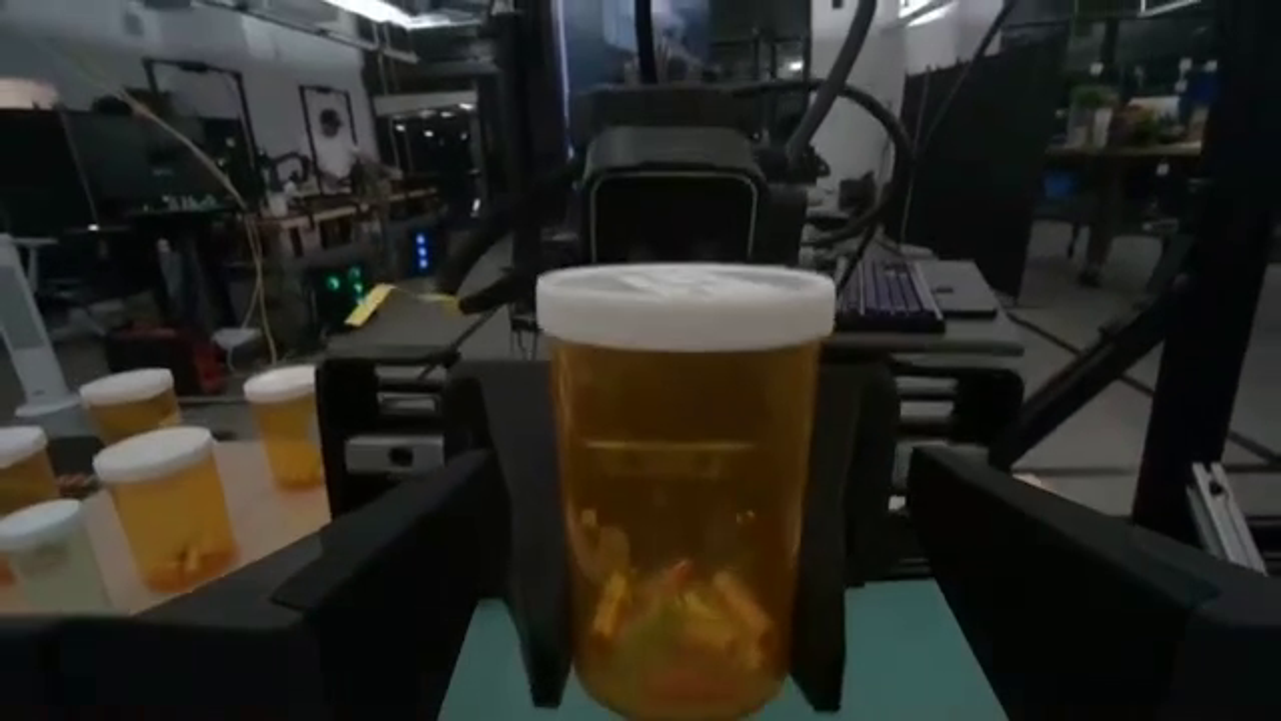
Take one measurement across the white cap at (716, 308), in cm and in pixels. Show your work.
Actual span ≈ 4.0 cm
Endpoints: (537, 308), (833, 308)
Span in the image = 833 - 537 = 296 px
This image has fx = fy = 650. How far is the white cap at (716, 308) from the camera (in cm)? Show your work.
Distance = focal length × actual span / span in the image = 650 × 4.0 / 296 = 8.8 cm
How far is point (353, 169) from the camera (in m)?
5.012
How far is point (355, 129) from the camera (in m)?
5.023
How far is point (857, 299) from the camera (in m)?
0.963
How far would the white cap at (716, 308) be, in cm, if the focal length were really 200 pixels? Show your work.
Distance = focal length × actual span / span in the image = 200 × 4.0 / 296 = 2.7 cm
